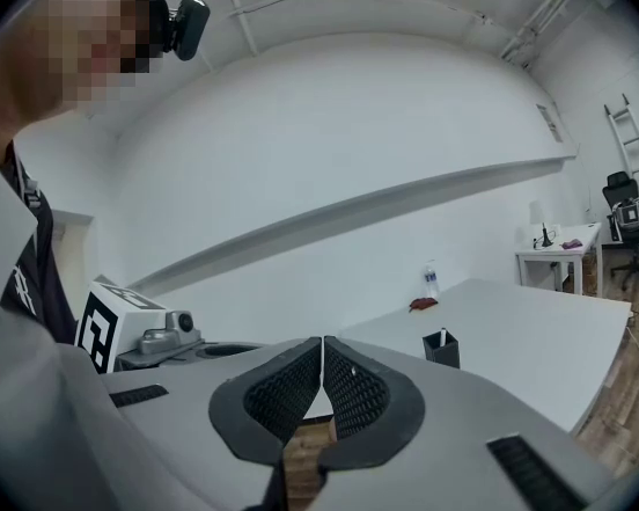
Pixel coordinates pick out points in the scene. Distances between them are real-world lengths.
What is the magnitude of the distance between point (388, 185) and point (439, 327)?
0.690m

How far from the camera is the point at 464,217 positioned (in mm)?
933

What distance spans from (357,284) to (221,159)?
3.309 feet

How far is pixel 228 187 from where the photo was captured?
0.793m

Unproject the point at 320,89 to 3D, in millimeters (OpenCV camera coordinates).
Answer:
(6, -957, 781)

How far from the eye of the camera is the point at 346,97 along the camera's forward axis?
0.782m

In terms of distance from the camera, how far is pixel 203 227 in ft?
2.618

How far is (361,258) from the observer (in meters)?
0.945

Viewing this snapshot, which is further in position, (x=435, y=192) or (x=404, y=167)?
(x=435, y=192)

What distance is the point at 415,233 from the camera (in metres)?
0.942

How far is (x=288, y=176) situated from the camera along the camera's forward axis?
788mm

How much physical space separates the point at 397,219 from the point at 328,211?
1.320ft

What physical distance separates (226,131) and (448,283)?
1.600 meters

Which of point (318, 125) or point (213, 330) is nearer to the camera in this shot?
point (318, 125)

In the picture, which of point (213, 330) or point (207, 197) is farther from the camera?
point (213, 330)

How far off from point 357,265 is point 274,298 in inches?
19.46

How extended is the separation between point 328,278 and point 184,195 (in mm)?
933

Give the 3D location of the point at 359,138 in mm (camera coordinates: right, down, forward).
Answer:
(206, -600, 787)

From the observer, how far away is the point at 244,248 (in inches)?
37.35

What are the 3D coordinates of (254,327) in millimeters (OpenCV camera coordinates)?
(-388, 428, 961)

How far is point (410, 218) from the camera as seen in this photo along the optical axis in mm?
939
